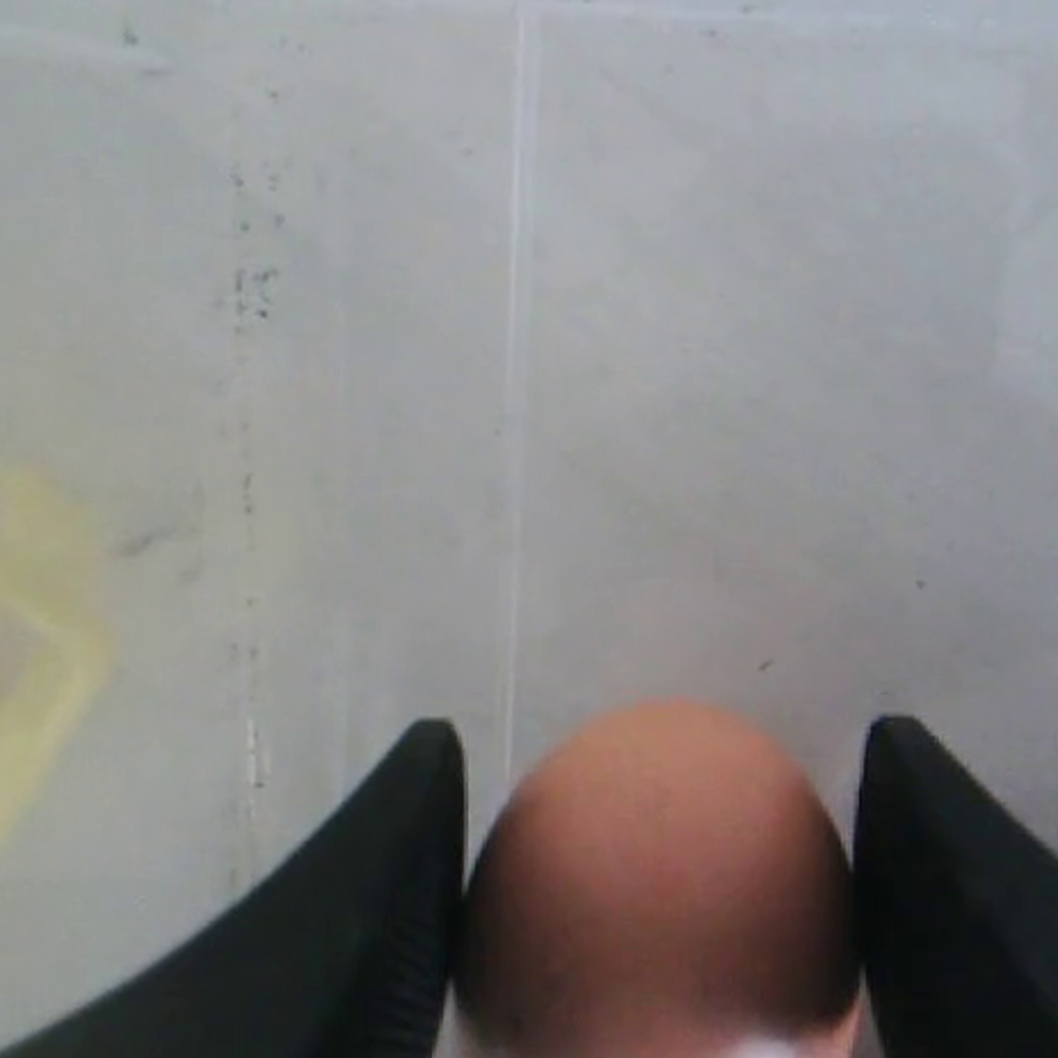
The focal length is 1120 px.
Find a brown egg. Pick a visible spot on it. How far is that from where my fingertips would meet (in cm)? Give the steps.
Where the fingertips would meet: pixel (665, 801), depth ~ 12.0 cm
Brown egg: pixel (656, 942), depth ~ 10.0 cm
Ahead = object depth - fingertip depth = 10.0 - 12.0 = -2.0 cm
Right of the fingertips ~ -0.1 cm
Down from the fingertips ~ 0.7 cm
Distance = sqrt(ahead**2 + right**2 + down**2) = sqrt((-2.0)**2 + (-0.1)**2 + 0.7**2) = 2.1 cm
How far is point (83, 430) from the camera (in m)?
0.159
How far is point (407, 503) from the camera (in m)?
0.153
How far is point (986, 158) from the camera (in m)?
0.131
